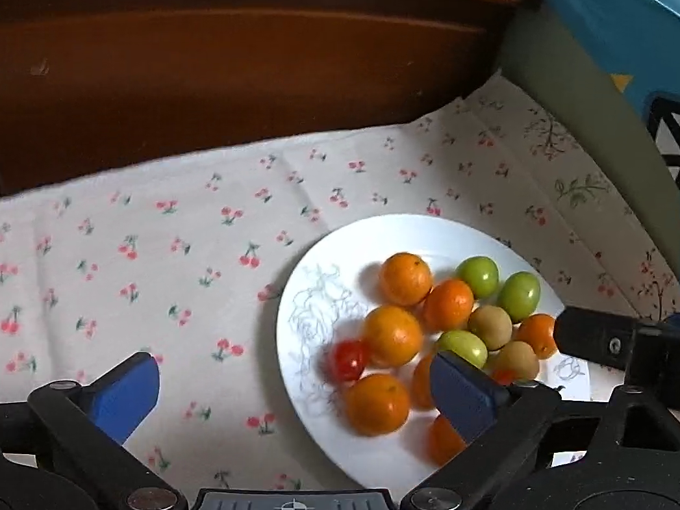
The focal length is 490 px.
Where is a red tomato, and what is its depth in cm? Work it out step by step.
Position in the image: (350, 357)
Edges: (349, 340), (349, 381)
Size in the image = 381 − 340 = 41 px
Physical size ≈ 2.2 cm
Depth = focal length × physical size ÷ size in the image = 490 × 2.2 ÷ 41 = 26.3 cm
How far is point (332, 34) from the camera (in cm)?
34.9
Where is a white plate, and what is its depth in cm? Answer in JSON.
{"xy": [332, 290], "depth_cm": 28.9}
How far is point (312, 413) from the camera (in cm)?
23.1
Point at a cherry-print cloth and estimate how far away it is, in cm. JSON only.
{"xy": [173, 257], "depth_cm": 29.4}
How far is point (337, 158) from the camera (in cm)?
37.9
